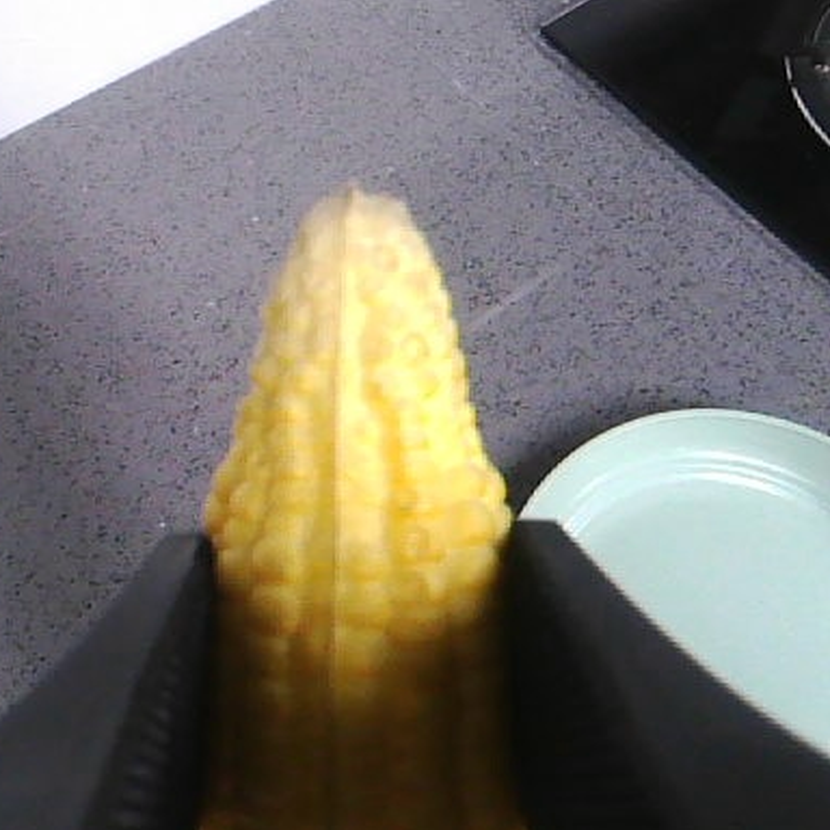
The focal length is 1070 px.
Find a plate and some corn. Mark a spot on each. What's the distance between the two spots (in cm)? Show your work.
Plate: pixel (774, 550), depth ≈ 43.4 cm
Corn: pixel (355, 515), depth ≈ 10.4 cm
Difference across the image ≈ 18.3 cm
Depth difference = 43.4 − 10.4 = 33.0 cm
Total distance = √(difference across the image² + depth difference²) = √(18.3² + 33.0²) = 37.7 cm
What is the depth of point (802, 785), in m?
0.068
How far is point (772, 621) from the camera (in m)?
0.420
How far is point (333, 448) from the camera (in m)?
0.106
